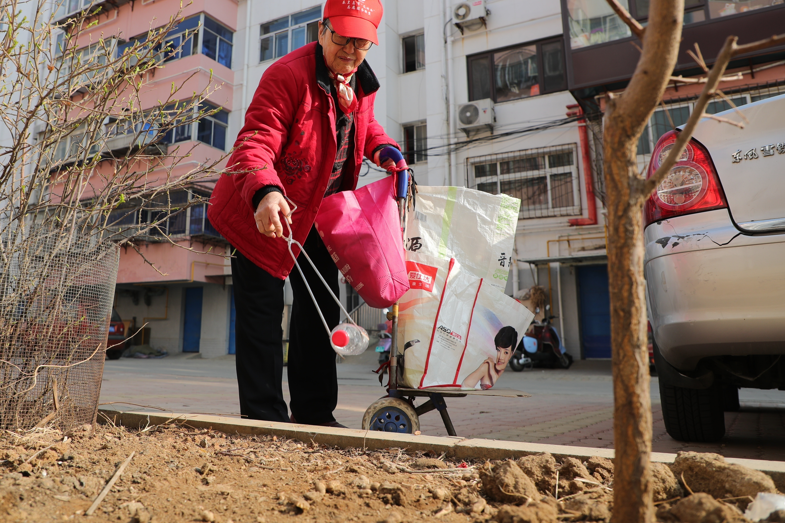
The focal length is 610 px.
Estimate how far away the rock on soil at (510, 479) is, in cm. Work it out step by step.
Edge pixels: (482, 487), (536, 487)
Actual size ≈ 12.7 cm
Size in the image = 536 − 482 = 54 px
Depth = focal length × actual size / size in the image = 610 × 12.7 / 54 = 143.5 cm
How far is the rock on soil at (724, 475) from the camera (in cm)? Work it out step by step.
Edge pixels: (673, 463), (777, 491)
Actual size ≈ 24.8 cm
Size in the image = √((777 − 673)² + (491 − 463)²) = 108 px
Depth = focal length × actual size / size in the image = 610 × 24.8 / 108 = 140.1 cm
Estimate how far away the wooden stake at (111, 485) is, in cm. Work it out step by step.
Edge pixels: (134, 451), (86, 515)
Actual size ≈ 19.1 cm
Size in the image = √((134 − 86)² + (515 − 451)²) = 80 px
Depth = focal length × actual size / size in the image = 610 × 19.1 / 80 = 145.6 cm
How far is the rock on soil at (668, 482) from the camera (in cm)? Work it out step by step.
Edge pixels: (657, 462), (657, 501)
Actual size ≈ 9.1 cm
Size in the image = 501 − 462 = 39 px
Depth = focal length × actual size / size in the image = 610 × 9.1 / 39 = 142.3 cm
